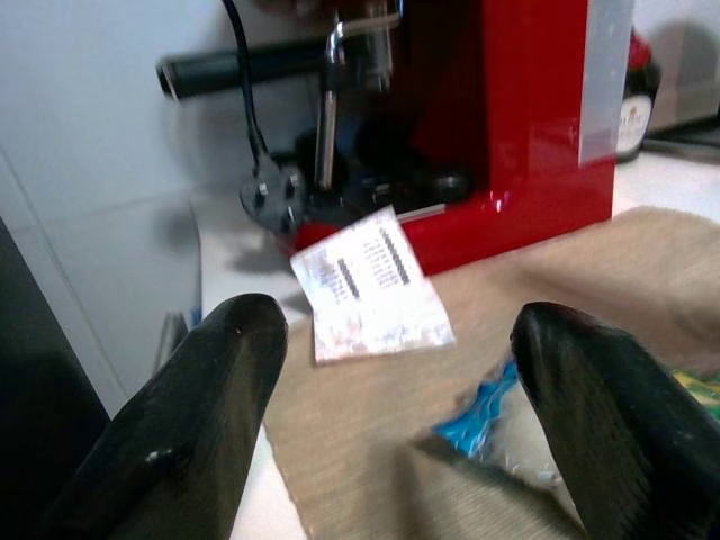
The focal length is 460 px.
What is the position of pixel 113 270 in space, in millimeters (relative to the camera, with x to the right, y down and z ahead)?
(-264, -2, 486)

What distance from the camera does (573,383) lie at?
0.08 meters

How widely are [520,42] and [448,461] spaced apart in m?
0.25

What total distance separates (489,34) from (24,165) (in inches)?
16.73

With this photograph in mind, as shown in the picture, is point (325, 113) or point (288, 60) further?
point (288, 60)

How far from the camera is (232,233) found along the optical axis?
0.46 meters

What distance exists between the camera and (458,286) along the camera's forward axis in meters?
0.30

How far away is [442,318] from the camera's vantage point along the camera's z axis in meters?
0.26

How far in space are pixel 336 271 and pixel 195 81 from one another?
0.542ft

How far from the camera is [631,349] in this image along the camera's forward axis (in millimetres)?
72

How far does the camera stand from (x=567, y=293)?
0.890 feet

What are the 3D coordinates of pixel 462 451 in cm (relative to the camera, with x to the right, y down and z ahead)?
(3.8, 6.7, 17.0)

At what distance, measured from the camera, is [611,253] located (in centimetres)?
30.7

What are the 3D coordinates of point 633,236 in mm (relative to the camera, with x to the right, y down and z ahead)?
(195, -26, 324)

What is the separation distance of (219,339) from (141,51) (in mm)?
448

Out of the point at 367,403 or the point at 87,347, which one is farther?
the point at 87,347

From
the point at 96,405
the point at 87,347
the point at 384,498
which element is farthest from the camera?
the point at 87,347

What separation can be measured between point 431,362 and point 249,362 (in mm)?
164

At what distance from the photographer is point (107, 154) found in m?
0.44

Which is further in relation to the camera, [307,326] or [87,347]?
[87,347]

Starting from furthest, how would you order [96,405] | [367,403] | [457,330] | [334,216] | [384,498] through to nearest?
[96,405]
[334,216]
[457,330]
[367,403]
[384,498]

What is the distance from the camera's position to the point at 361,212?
34.3 centimetres
